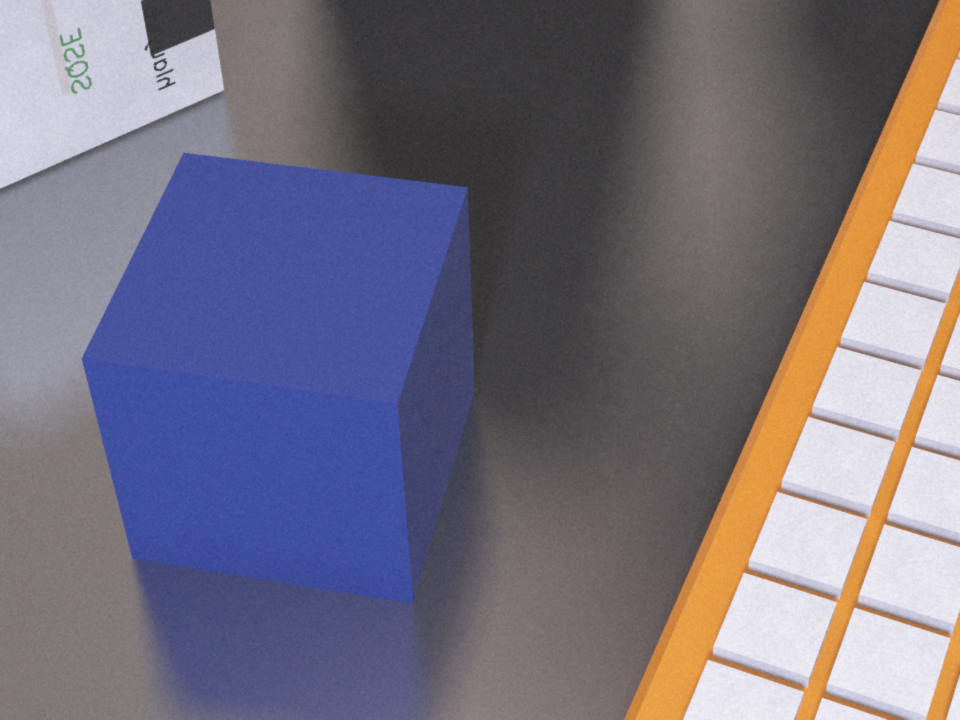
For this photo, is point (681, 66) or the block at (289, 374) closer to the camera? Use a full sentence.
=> Of point (681, 66) and the block at (289, 374), the one in front from the camera's view is the block at (289, 374).
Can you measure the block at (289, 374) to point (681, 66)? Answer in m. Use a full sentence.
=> The block at (289, 374) and point (681, 66) sit about 0.174 metres from each other.
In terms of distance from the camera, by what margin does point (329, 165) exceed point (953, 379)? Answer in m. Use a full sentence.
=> The distance from the camera to point (329, 165) exceeds that to point (953, 379) by 0.072 metres.
